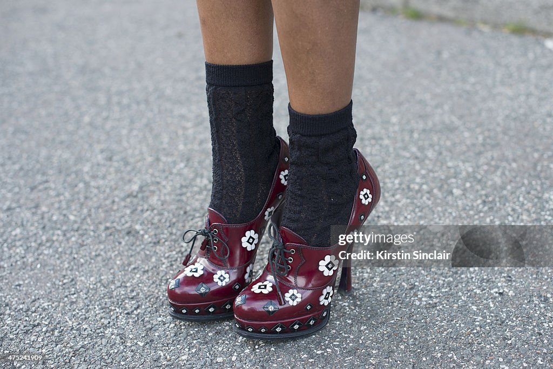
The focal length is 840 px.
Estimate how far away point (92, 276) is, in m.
1.126
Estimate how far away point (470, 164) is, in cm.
134.5
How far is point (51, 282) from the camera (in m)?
1.118
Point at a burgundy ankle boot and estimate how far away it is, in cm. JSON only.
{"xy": [223, 257], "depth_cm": 101.3}
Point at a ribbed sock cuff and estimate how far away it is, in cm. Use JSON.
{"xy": [238, 74], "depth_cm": 97.1}
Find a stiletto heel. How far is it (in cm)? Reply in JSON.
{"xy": [346, 276], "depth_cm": 105.1}
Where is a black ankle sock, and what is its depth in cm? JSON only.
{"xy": [241, 138], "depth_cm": 99.1}
